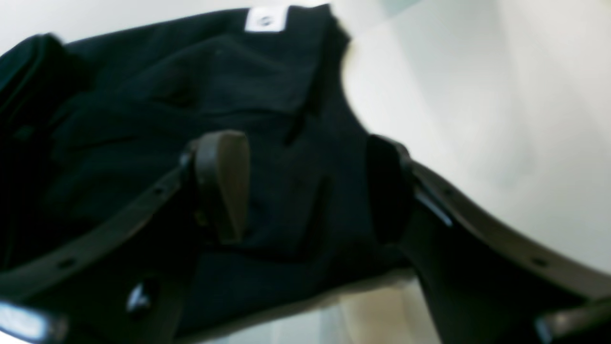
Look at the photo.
The distance between the camera and point (x=468, y=217) comes out to 0.064 m.
Relative to the camera, point (x=546, y=193) sits at a depth of 0.181 m.
The direct distance between point (x=468, y=217) and point (x=546, y=193) works out to 0.174 m.
For point (x=273, y=190) versus point (x=253, y=95), closer to the camera is point (x=273, y=190).
Point (x=131, y=60) lies at roughly 0.209 m from the camera.
